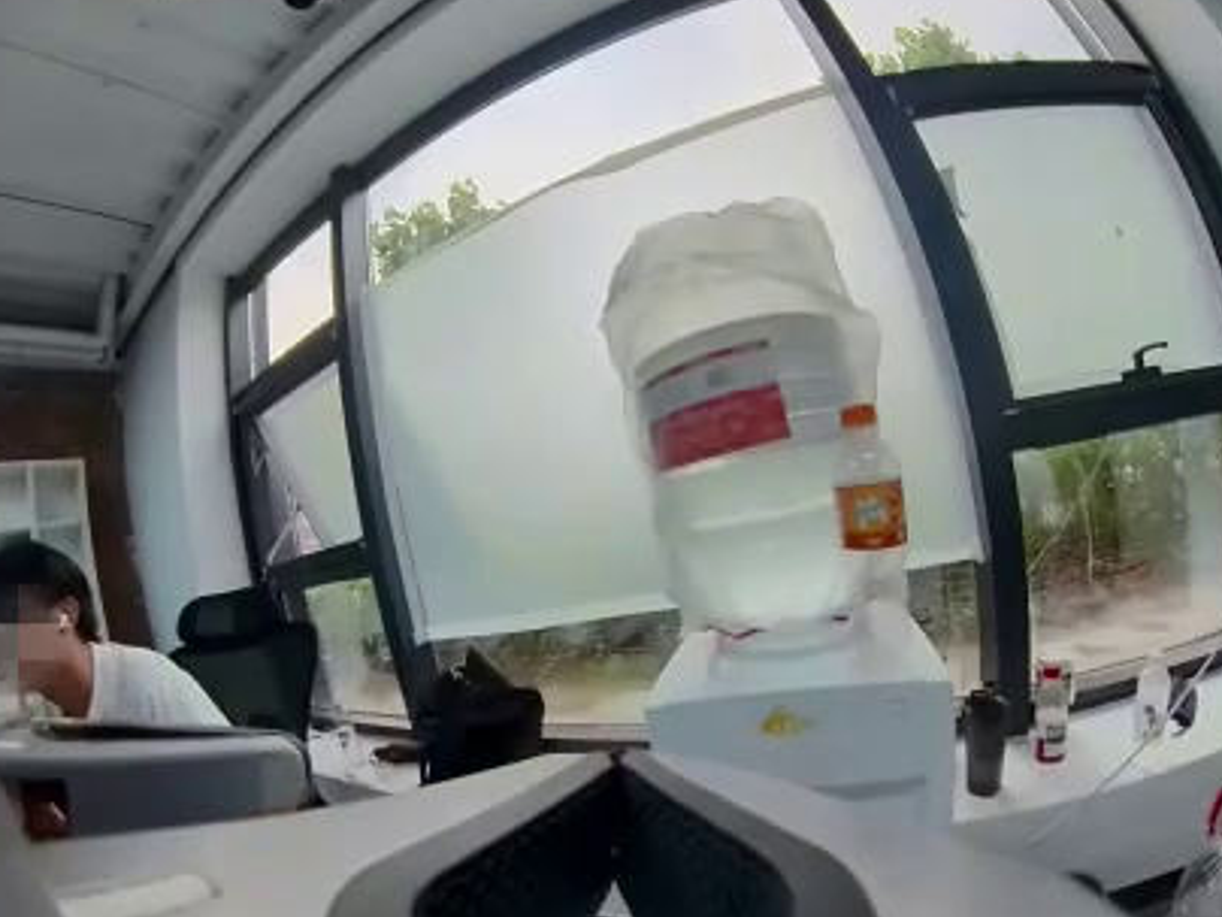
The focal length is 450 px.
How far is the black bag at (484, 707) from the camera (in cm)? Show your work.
Actual size ≈ 32.2 cm
Opposite edges: (419, 724), (540, 694)
Apparent size = √((540 − 419)² + (724 − 694)²) = 125 px
Depth = focal length × actual size ÷ apparent size = 450 × 32.2 ÷ 125 = 115.9 cm
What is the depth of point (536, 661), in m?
1.310
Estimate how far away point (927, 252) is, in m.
0.777
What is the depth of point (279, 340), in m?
1.657
